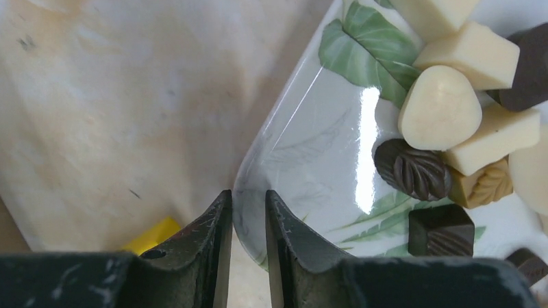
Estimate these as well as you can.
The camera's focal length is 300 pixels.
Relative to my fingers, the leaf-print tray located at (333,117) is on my right.
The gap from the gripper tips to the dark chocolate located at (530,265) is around one hundred fifty-four millimetres.
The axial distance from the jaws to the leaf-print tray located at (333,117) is twenty-four millimetres.
